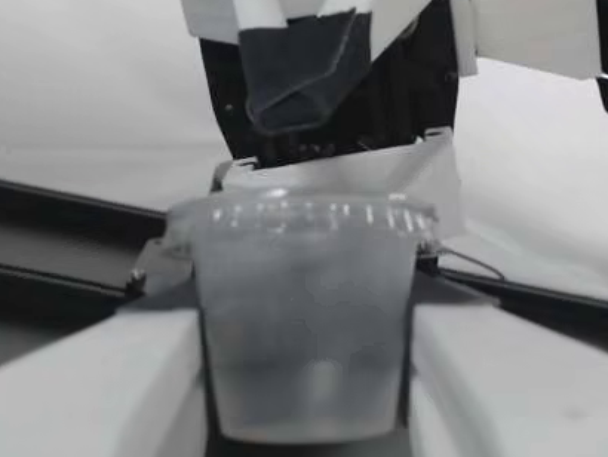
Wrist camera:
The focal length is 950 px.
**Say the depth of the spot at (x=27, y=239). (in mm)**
about 678 millimeters

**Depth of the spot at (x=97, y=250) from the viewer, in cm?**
about 68.4 centimeters

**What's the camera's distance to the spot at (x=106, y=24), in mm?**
about 761 millimeters

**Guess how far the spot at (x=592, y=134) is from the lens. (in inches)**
about 29.8 inches

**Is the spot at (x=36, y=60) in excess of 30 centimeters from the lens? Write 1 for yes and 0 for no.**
1

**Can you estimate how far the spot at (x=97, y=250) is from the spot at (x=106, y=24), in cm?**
about 19.4 centimeters

